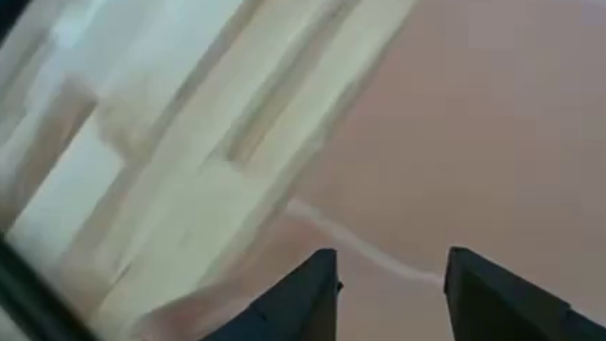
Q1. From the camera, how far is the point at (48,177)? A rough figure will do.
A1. 32 cm.

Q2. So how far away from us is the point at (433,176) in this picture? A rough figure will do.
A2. 24 cm.

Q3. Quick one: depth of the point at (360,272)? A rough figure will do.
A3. 25 cm.

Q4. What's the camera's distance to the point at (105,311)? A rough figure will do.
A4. 29 cm.

